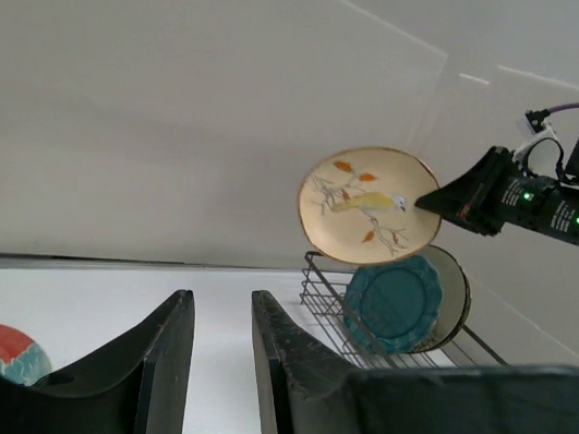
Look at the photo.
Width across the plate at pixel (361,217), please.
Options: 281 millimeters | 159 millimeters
159 millimeters
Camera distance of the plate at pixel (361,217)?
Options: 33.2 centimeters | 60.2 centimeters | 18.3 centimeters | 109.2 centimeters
60.2 centimeters
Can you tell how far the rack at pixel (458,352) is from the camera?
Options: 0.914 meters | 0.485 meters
0.914 meters
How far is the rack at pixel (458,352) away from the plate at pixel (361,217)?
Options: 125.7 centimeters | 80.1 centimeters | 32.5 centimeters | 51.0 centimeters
51.0 centimeters
